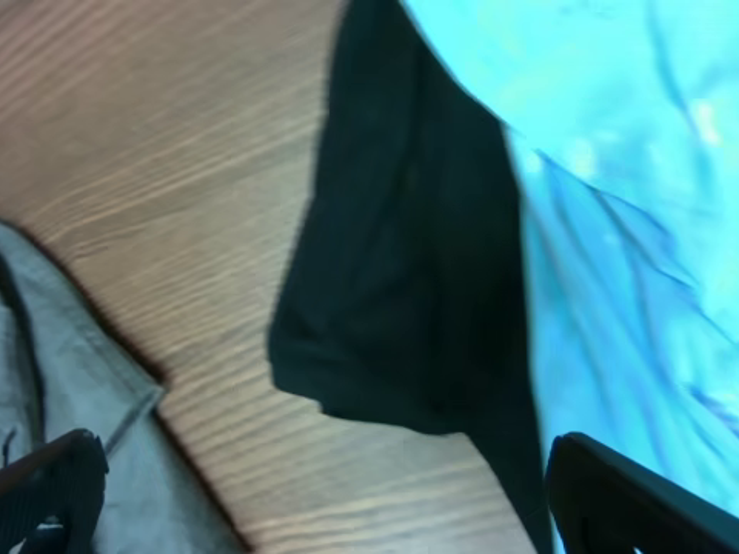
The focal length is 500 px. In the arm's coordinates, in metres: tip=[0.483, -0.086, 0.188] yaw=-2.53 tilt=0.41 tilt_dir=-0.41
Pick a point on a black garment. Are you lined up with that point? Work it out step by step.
Black garment: pixel (396, 340)
Where the gripper would land: (399, 315)
Gap right in the picture ~ -0.001 m
Gap up in the picture ~ -0.014 m
Picture right, in the arm's axes = (cos(yaw), sin(yaw)) = (cos(-2.53), sin(-2.53)) = (-0.819, -0.574)
Picture up, in the arm's axes = (-sin(yaw), cos(yaw)) = (0.574, -0.819)
Move = gap right * picture right + gap up * picture up = -0.001 * (-0.819, -0.574) + (-0.014) * (0.574, -0.819) = (-0.007, 0.012) m
Goal = tip + move = (0.483, -0.086) + (-0.007, 0.012) = (0.476, -0.074) m
Length of the move = sqrt((-0.007)**2 + 0.012**2) = 0.014 m
Lined up (within 0.02 m)? 0.014 < 0.02, so yes
